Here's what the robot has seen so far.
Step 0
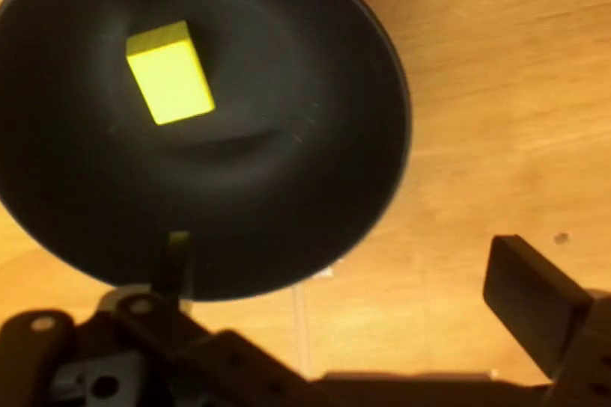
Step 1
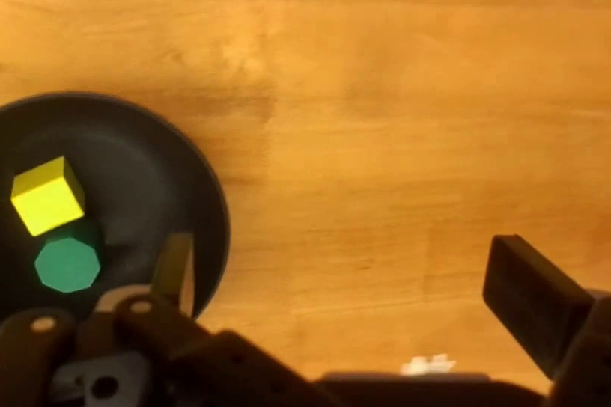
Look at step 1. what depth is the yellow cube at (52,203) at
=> 12.7 in
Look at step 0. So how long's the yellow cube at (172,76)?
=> 1.6 in
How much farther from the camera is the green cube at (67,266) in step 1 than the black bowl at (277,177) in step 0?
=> 2.1 in
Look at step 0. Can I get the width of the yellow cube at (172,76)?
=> 1.2 in
